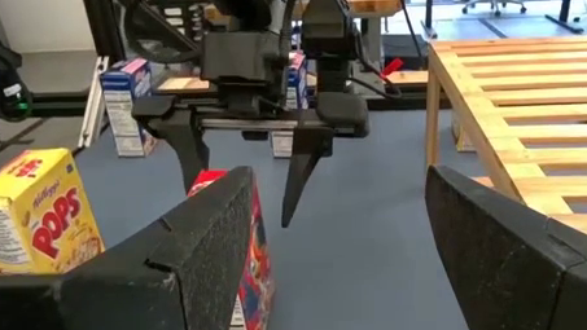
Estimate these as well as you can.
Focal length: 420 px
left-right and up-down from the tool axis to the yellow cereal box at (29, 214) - left 8.4 inches / down 4.7 inches
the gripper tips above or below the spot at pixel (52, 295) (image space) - above
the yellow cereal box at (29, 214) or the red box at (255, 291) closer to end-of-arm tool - the red box
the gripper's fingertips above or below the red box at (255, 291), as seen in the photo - above
